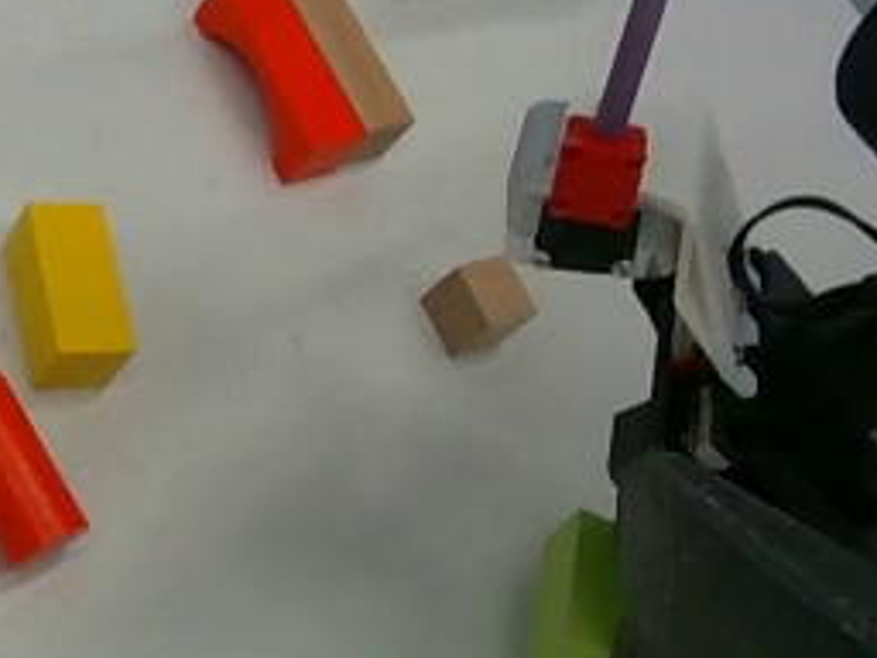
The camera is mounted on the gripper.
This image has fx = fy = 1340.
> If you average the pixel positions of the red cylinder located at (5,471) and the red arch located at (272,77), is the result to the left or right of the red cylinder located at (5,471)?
right
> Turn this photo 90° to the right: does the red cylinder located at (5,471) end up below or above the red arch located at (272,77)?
above
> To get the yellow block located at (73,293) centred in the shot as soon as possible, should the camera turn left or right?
left
